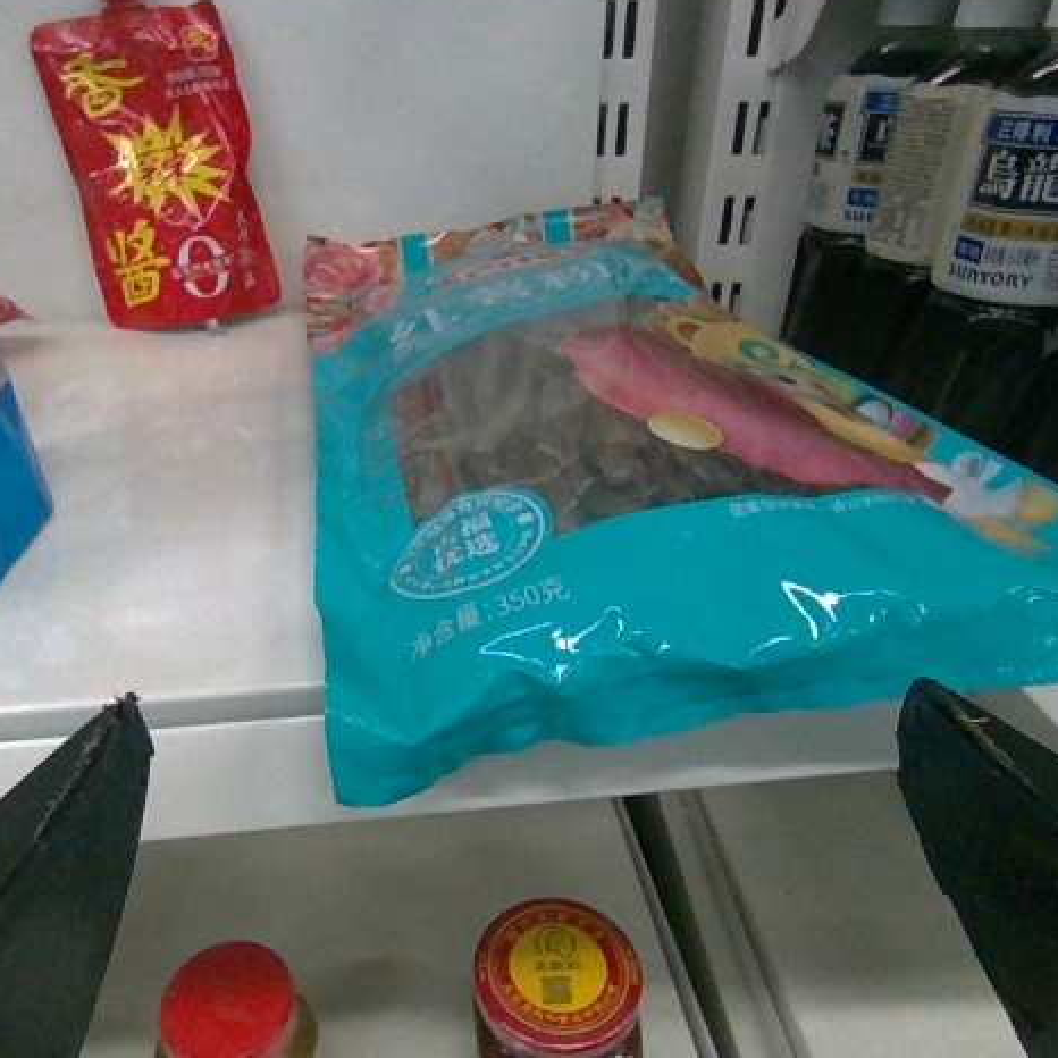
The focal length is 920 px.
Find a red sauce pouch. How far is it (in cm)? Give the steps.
Position in the image: (139, 82)
Edge pixels: (73, 171), (247, 120)
Span in pixels = √((247 - 73)² + (171 - 120)²) = 181 px
Physical span ≈ 9.0 cm
Depth = focal length × physical span / span in pixels = 920 × 9.0 / 181 = 45.7 cm
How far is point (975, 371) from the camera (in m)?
0.376
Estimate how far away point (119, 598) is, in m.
0.263
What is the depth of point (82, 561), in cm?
28.0
